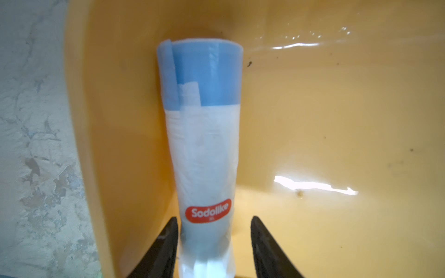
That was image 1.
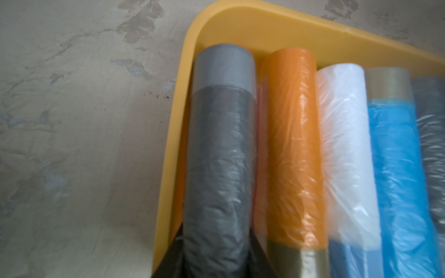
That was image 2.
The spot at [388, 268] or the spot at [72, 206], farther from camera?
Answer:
spot at [72, 206]
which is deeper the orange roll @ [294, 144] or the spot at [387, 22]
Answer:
spot at [387, 22]
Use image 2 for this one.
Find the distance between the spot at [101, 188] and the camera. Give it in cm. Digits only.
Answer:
14.3
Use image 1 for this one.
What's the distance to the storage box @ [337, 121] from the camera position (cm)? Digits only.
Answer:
10.7
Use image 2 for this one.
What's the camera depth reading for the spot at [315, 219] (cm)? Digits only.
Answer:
9.1
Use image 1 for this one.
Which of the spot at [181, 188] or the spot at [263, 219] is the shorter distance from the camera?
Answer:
spot at [181, 188]
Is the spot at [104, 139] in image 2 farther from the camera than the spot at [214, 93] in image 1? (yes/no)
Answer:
Yes
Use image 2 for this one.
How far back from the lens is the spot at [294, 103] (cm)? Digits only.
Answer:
10.6
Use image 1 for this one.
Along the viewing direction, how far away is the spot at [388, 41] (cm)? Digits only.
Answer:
9.2
